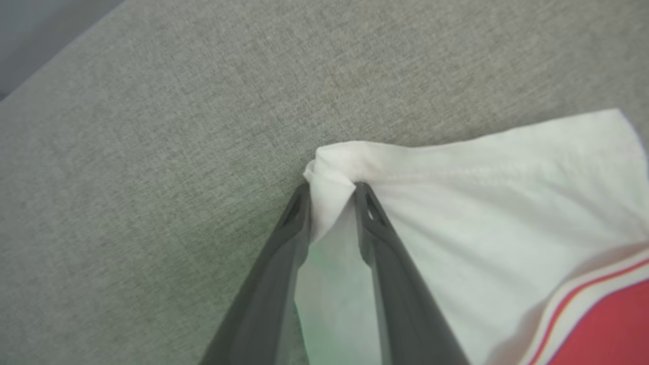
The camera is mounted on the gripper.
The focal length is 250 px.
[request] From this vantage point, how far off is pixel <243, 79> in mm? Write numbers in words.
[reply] Ninety-five millimetres
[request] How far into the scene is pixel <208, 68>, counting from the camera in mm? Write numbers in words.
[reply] Ninety-six millimetres
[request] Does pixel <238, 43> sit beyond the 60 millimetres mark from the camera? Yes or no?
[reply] Yes
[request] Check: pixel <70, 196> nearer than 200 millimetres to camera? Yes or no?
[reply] Yes
